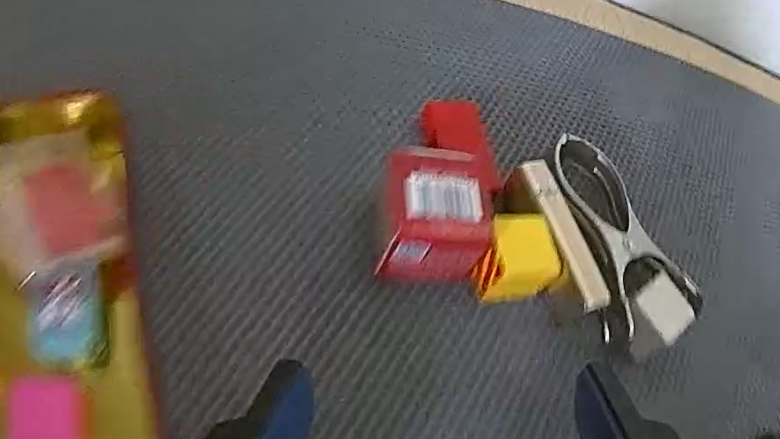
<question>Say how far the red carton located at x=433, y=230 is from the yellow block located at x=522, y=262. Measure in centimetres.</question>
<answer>5.0 centimetres</answer>
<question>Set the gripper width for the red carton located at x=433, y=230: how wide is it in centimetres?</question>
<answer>4.8 centimetres</answer>
